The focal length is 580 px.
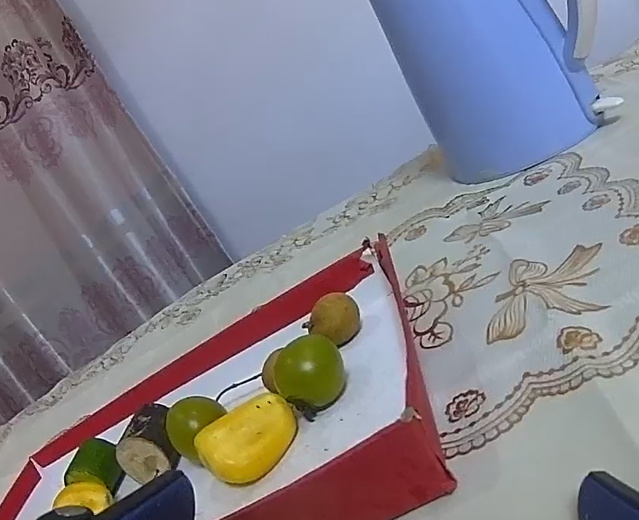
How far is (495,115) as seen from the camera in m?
0.433

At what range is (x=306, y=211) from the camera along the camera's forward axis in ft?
4.483

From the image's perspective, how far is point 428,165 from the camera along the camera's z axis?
0.608m

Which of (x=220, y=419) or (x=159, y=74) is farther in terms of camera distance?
(x=159, y=74)

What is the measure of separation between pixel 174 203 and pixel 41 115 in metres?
0.417

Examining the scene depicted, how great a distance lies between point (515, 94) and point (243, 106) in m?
0.965

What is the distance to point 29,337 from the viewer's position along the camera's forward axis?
42.89 inches

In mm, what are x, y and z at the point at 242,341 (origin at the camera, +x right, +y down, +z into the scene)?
(-49, 51, 370)

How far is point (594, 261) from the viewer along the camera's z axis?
0.838ft

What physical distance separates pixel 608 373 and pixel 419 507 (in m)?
0.082

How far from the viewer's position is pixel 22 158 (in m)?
1.220

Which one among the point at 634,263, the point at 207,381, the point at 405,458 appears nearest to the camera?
the point at 405,458

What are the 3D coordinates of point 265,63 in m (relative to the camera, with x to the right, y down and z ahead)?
(-0.124, -0.432, 1.236)

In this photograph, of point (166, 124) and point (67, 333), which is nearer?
point (67, 333)

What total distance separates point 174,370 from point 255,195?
3.446ft

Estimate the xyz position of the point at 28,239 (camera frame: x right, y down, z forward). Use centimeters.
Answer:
(-63.1, -6.0, 115.5)

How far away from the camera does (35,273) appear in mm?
1138

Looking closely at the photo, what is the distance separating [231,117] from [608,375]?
1242mm

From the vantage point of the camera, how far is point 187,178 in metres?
1.460

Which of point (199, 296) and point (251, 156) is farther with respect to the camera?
point (251, 156)

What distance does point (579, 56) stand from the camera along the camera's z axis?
0.401 meters

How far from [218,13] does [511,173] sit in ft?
3.240

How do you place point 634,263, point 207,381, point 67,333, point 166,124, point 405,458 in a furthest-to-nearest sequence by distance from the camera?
point 166,124 → point 67,333 → point 207,381 → point 634,263 → point 405,458
